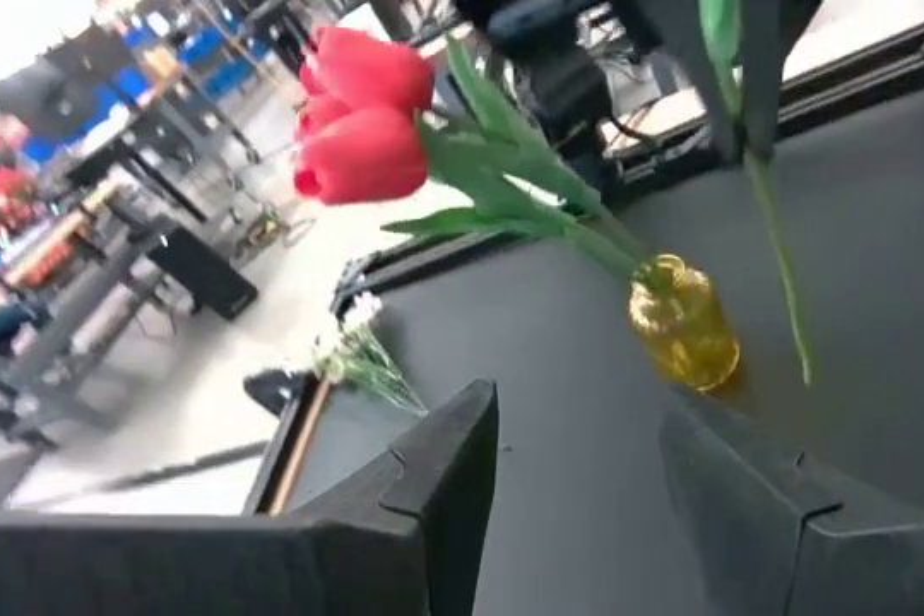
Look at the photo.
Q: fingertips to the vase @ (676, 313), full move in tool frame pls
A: 8.0 cm to the right, then 6.7 cm down, then 23.9 cm forward
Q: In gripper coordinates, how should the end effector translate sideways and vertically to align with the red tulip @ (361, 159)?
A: 6.6 cm to the left, then 4.1 cm up
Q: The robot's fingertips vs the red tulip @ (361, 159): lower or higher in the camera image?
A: lower
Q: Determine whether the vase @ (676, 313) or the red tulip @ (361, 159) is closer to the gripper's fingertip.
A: the red tulip
